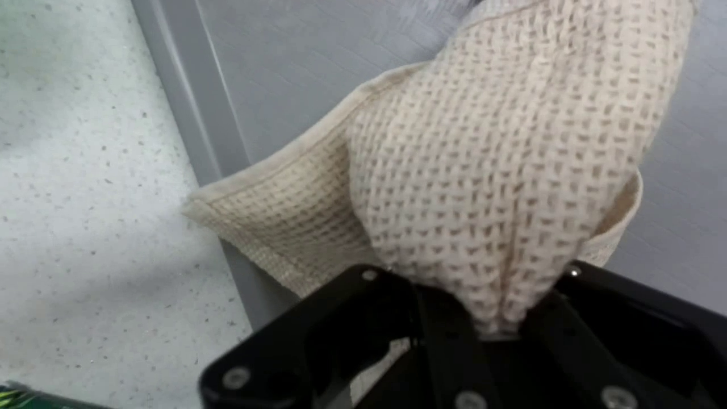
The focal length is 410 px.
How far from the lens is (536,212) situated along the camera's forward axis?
103 mm

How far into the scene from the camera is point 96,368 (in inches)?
8.82

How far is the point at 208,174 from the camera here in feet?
0.584

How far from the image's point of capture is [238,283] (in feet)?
0.627

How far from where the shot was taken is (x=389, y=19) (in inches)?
6.97

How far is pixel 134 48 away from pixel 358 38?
0.101 meters

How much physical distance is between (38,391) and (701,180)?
0.352m

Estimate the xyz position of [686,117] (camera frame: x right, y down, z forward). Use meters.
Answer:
(0.139, -0.036, 0.180)

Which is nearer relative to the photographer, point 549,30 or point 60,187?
point 549,30

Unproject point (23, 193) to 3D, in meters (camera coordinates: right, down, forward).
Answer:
(-0.169, -0.003, 0.203)

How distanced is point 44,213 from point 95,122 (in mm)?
55

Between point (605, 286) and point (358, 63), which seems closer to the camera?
point (605, 286)

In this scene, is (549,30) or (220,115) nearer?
(549,30)

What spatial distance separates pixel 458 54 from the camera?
4.89 inches

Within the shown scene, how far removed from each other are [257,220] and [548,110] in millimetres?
116

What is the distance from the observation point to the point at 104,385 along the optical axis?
0.226 metres

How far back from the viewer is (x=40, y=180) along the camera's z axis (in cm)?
20.2

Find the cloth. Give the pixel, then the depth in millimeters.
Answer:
[500, 171], 105 millimeters
